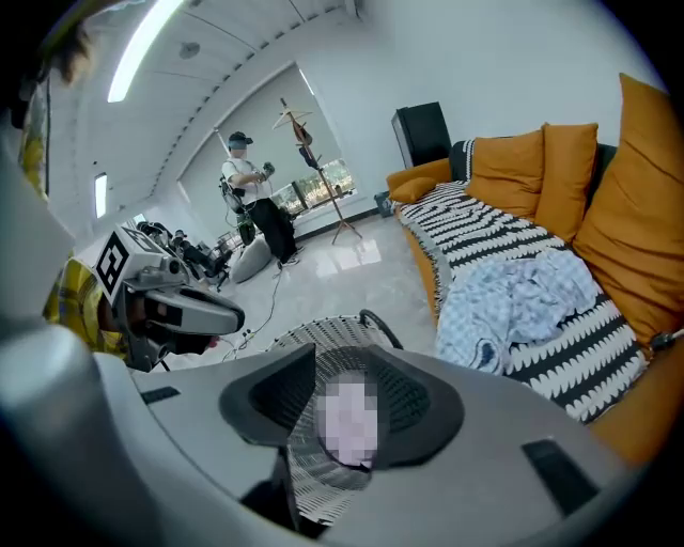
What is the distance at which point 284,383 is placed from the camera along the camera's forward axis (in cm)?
7.5

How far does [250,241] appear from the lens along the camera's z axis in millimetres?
1975

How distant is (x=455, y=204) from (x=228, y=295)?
9.139 feet

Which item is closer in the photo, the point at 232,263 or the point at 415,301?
the point at 415,301

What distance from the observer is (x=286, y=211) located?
256.1cm

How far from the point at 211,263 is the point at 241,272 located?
81.7cm

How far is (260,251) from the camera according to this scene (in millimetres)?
2337

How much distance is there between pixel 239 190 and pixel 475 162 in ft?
6.744

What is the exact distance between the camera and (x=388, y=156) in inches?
69.08

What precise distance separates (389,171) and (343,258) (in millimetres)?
1330

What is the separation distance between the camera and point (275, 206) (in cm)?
186.4

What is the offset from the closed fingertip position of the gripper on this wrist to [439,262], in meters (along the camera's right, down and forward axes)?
(0.301, -0.070, 0.334)

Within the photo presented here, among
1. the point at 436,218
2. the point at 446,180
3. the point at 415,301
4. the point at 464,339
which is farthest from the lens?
the point at 446,180

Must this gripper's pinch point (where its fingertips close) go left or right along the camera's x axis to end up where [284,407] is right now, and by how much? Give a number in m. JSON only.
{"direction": "left", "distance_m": 0.026}

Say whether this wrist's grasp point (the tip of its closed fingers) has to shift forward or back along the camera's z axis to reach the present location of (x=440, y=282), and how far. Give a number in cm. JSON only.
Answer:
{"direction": "forward", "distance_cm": 28.2}

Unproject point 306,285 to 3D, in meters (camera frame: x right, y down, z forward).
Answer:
(-0.319, 0.160, 1.417)

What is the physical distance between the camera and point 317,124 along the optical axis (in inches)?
68.48

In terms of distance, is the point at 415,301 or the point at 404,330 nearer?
the point at 404,330

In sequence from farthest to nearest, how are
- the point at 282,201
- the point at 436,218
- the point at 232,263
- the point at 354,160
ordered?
the point at 282,201 > the point at 232,263 > the point at 354,160 > the point at 436,218

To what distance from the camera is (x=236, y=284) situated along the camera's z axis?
7.606 ft

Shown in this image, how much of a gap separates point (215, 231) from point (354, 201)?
307.9cm

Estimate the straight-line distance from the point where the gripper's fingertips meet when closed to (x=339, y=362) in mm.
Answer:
474

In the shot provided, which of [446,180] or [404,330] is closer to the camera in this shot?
[404,330]

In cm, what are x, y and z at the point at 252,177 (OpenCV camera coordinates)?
(-94.4, -95.6, 145.6)

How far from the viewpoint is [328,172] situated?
83.89 inches

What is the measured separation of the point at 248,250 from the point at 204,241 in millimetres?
2243

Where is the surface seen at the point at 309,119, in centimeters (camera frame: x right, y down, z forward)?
(-43.9, -202.1, 170.7)
